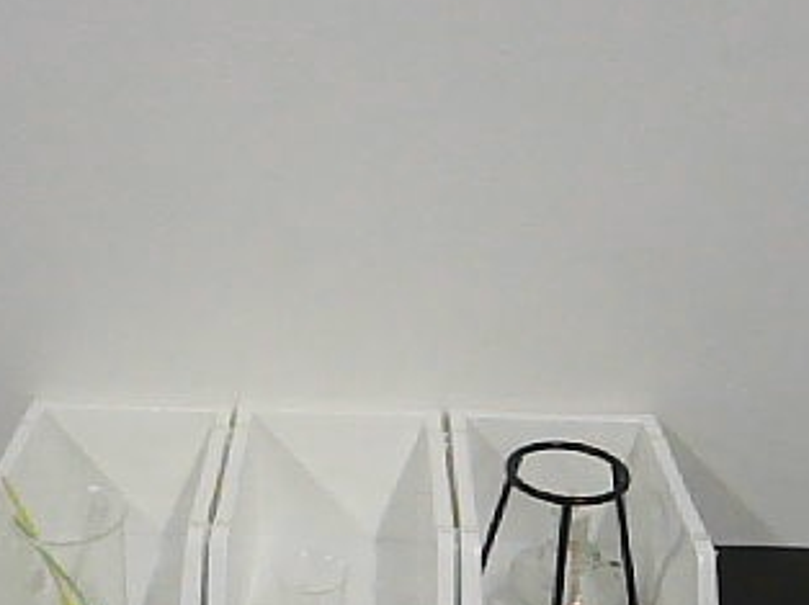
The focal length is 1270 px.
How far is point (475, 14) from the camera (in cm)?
83.7
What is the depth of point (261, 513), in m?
0.98
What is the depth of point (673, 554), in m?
0.83
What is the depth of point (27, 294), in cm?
92.8
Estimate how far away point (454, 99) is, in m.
0.86
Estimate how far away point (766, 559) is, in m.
1.00
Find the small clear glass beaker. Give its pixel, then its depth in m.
(313, 583), 0.928 m
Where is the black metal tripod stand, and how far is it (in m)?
(599, 493), 0.952 m
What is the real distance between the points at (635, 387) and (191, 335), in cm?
33.1
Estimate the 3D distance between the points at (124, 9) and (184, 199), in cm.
13.4
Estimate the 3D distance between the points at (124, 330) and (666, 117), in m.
0.41
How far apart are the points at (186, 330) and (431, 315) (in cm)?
18.1
